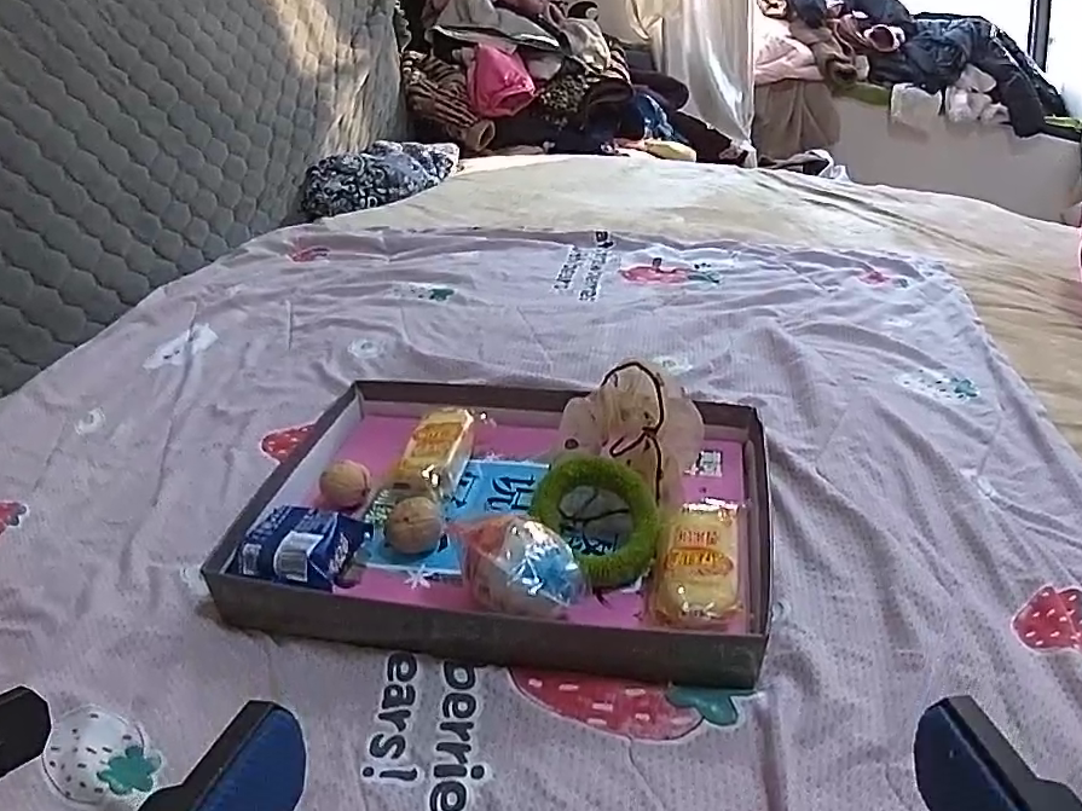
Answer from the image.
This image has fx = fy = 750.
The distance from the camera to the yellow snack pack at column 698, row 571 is 37cm.
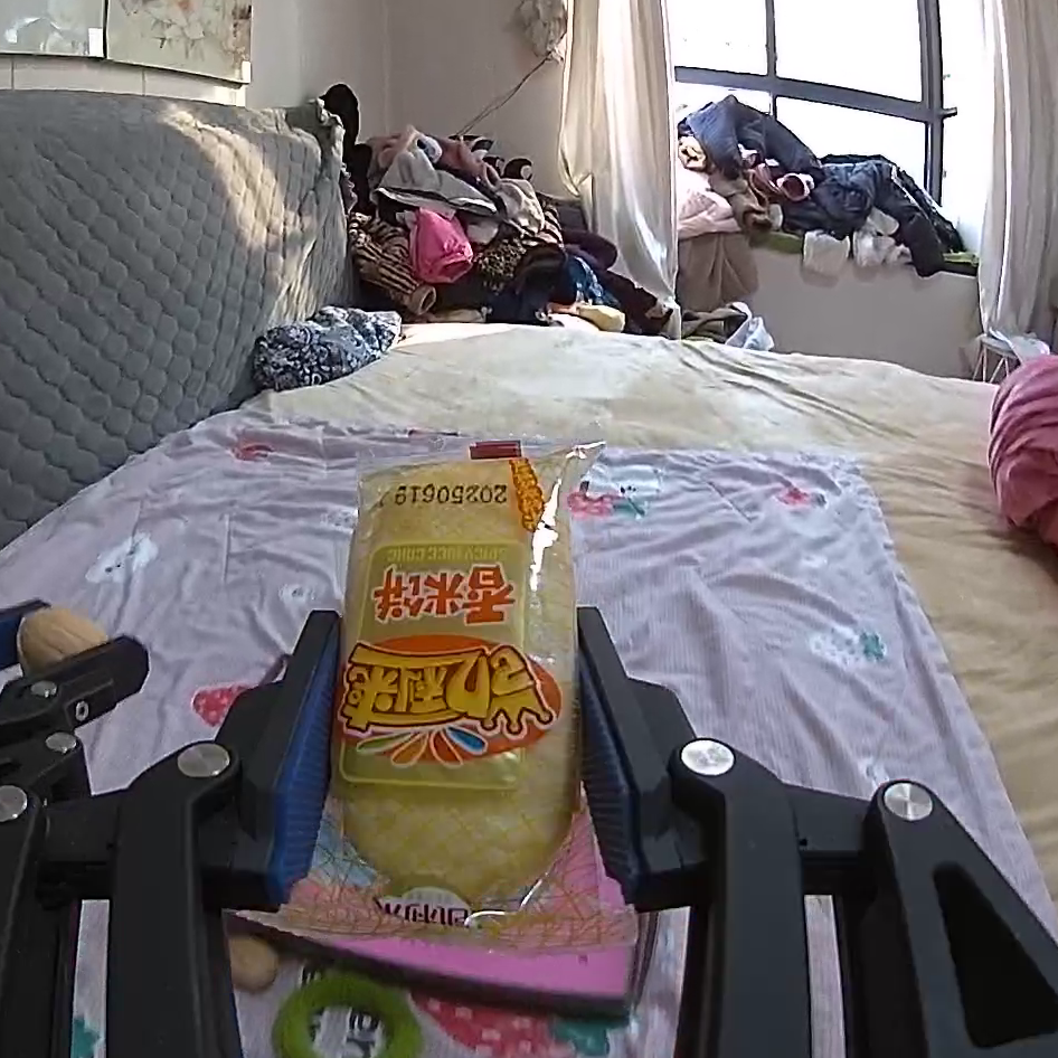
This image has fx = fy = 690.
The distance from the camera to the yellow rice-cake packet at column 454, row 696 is 10cm.
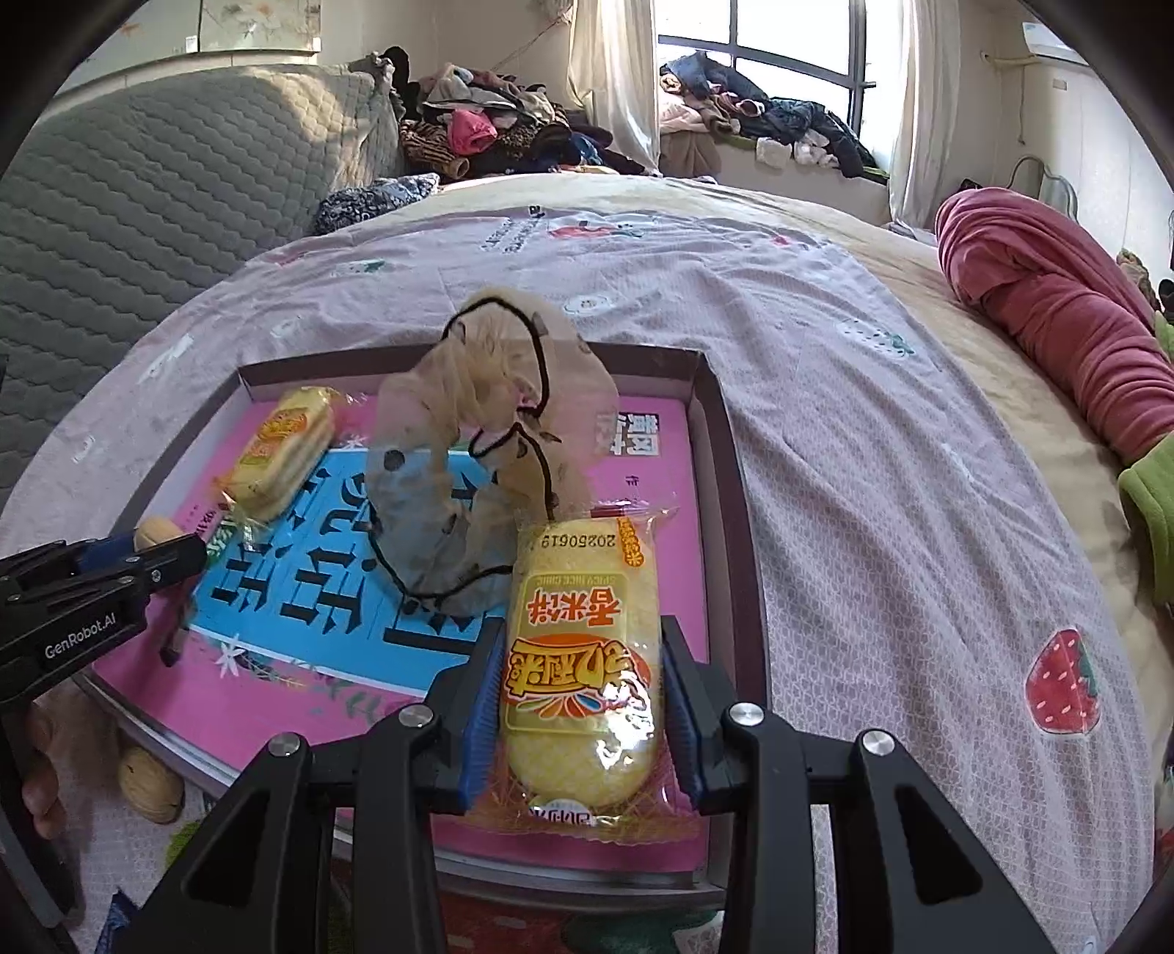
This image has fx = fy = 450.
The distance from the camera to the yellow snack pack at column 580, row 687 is 9cm.
